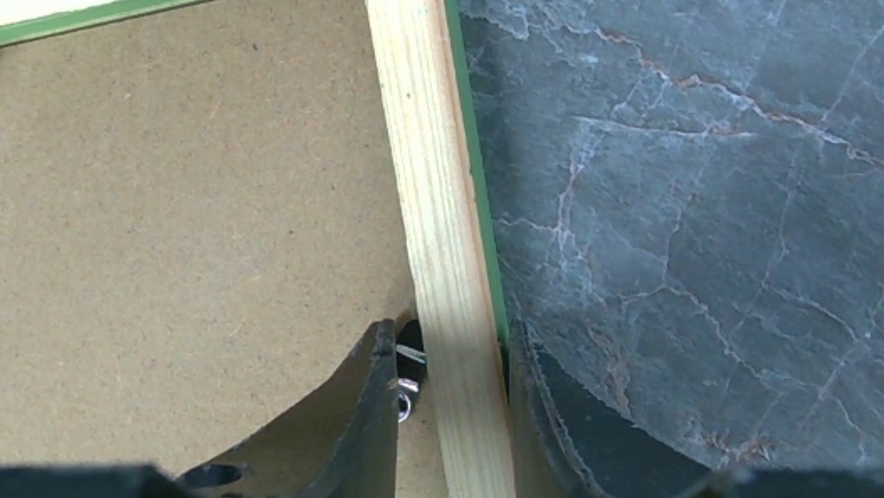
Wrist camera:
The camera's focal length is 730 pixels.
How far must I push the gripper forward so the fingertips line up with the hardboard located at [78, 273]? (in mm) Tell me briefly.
Estimated 18 mm.

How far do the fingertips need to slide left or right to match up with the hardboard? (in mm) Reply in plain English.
86 mm to the left to line up with the hardboard.

